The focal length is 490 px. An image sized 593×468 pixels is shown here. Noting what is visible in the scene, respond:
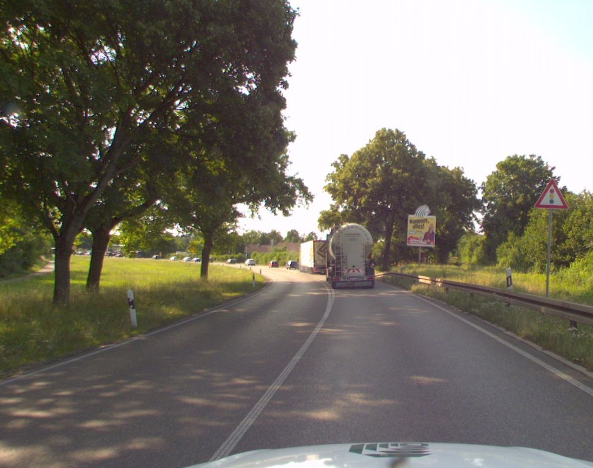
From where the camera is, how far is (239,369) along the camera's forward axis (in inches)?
286

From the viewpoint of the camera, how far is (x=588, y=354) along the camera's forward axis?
244 inches

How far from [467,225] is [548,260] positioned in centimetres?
3800

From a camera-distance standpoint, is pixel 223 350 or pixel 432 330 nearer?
pixel 223 350

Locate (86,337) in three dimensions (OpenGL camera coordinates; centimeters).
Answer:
(-434, -221, -1129)

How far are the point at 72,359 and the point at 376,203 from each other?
3806 centimetres

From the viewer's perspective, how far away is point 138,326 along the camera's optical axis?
1353 cm

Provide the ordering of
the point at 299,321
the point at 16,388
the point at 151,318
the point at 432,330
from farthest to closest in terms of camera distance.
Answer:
the point at 151,318 → the point at 299,321 → the point at 432,330 → the point at 16,388

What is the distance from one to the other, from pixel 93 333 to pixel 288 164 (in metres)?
29.8

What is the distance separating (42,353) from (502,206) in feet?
210

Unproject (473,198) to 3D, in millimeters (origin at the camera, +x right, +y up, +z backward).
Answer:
(27215, 5357, -71068)

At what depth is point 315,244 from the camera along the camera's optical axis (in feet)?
184

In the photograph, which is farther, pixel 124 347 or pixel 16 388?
pixel 124 347

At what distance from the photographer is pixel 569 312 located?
7798 mm

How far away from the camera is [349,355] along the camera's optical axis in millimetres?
7833

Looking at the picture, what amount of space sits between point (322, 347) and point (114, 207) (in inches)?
470

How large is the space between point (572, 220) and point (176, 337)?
28097 mm

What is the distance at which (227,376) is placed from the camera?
22.8 feet

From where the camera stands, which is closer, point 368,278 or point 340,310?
point 340,310

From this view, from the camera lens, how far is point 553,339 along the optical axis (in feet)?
24.7

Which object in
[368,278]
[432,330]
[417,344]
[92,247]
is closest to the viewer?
[417,344]

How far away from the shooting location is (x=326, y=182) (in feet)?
173

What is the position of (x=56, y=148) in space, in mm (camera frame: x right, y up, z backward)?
(-5972, 2141, -13993)
